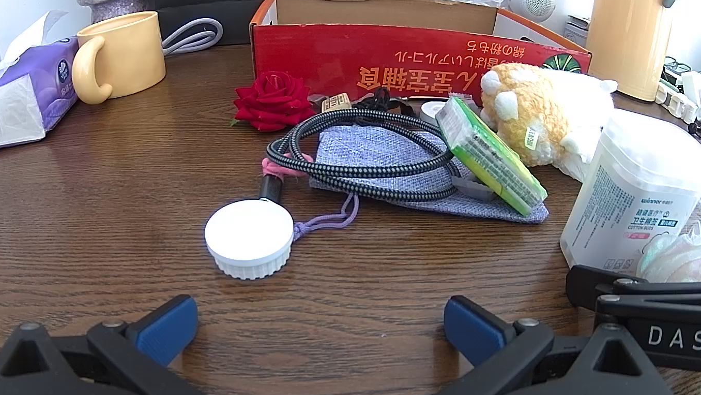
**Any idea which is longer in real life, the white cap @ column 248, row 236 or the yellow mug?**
The yellow mug.

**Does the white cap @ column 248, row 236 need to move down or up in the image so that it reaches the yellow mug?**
Up.

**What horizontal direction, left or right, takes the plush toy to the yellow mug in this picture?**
Left.

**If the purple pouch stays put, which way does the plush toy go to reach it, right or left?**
Left.

